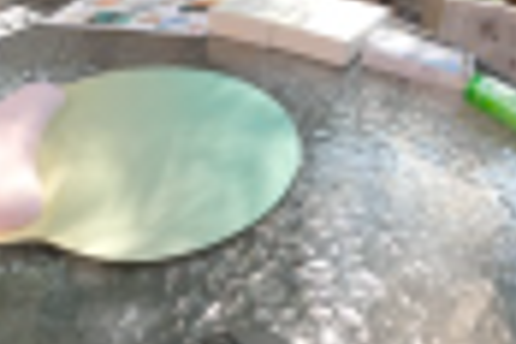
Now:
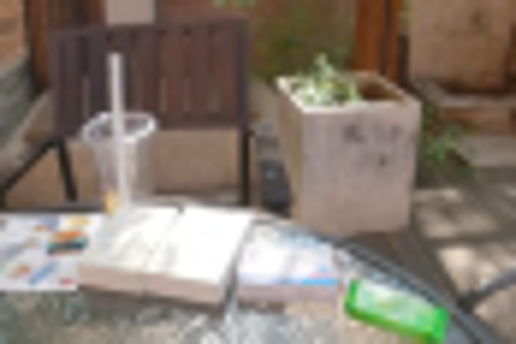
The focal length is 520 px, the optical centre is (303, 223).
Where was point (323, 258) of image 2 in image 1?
[451, 53]
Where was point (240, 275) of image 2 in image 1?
[369, 43]
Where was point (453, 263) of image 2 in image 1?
out of view
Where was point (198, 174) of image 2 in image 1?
hidden
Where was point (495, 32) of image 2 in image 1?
out of view
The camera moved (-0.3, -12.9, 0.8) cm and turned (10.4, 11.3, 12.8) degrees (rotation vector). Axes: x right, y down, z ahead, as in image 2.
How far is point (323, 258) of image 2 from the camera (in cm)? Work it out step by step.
In image 1: (451, 53)
Lens distortion: too large to triangulate
Depth by eye ≈ 51.9 cm
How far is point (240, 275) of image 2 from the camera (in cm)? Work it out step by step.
In image 1: (369, 43)
Lens distortion: too large to triangulate
Depth by eye ≈ 48.9 cm
